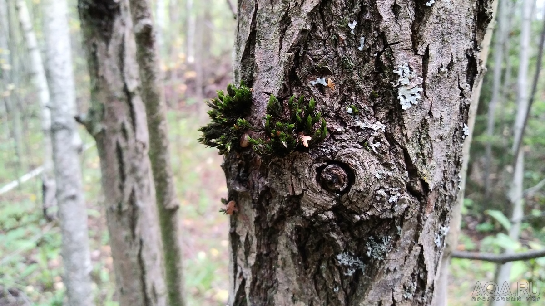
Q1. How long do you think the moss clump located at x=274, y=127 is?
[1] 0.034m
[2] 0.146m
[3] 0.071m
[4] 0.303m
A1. 3

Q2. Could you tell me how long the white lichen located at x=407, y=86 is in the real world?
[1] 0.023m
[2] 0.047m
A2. 1

